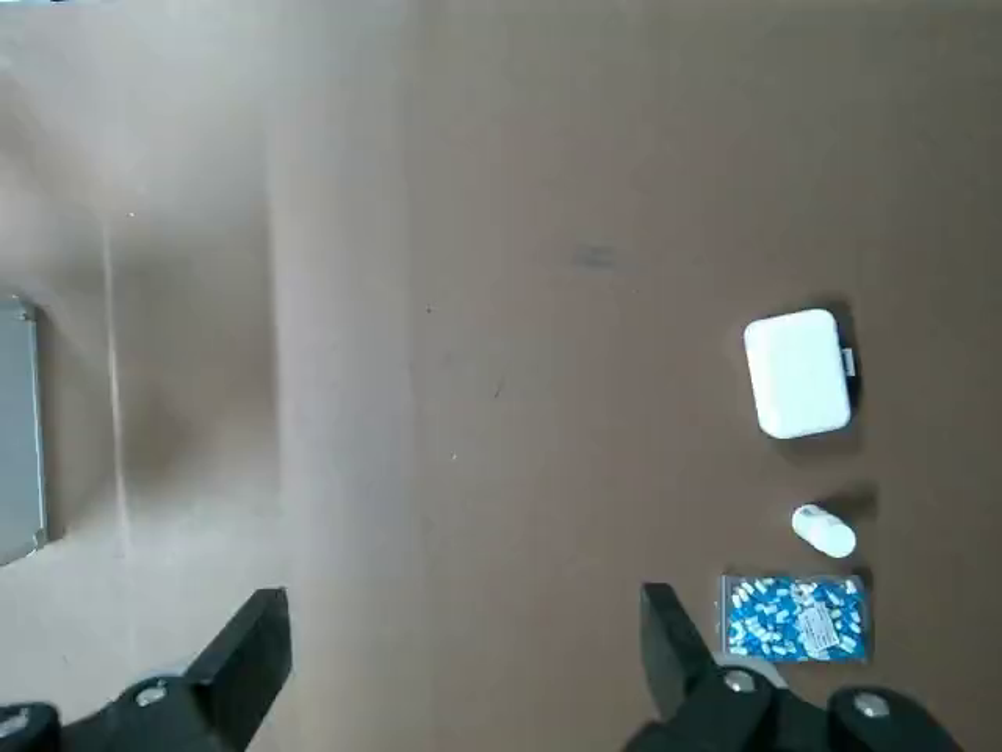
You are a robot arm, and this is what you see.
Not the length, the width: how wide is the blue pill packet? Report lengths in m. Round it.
about 0.08 meters
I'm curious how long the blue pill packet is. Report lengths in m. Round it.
about 0.13 meters
